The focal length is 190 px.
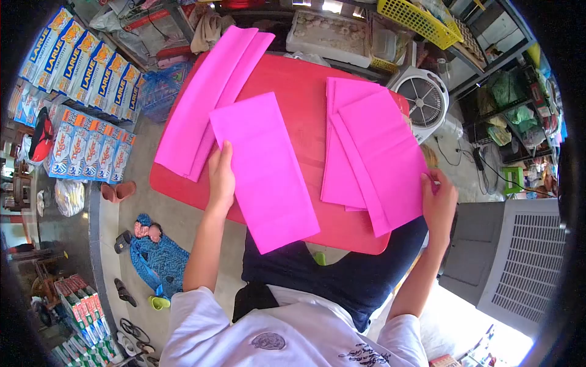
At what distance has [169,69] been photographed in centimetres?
67.7

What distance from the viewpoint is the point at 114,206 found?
32.97 inches

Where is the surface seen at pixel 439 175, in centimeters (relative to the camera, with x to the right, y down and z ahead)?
(29.7, -1.8, 27.5)

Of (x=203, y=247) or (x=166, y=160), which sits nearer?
(x=203, y=247)

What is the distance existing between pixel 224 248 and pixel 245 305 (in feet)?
1.59

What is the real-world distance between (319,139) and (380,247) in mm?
294

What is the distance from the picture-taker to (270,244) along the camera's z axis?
0.37 metres

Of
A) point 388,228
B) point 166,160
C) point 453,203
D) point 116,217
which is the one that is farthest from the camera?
point 116,217

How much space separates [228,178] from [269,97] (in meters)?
0.18

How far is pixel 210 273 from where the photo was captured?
348mm

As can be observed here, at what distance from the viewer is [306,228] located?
378 mm

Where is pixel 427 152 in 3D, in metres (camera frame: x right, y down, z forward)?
(0.810, -0.184, 0.846)

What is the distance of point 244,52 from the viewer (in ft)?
1.34

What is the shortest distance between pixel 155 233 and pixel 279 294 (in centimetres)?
81.1

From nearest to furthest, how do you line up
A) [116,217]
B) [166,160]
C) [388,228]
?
[388,228] < [166,160] < [116,217]

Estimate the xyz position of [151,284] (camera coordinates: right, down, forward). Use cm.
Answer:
(-80.6, 59.5, 78.7)

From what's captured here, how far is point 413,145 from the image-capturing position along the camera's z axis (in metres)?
0.33

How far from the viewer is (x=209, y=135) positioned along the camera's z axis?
396 mm

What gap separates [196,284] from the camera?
13.12 inches

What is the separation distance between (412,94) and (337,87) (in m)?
0.66

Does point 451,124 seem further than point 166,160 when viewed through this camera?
Yes

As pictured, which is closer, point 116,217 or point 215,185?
point 215,185

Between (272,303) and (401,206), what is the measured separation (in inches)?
16.04
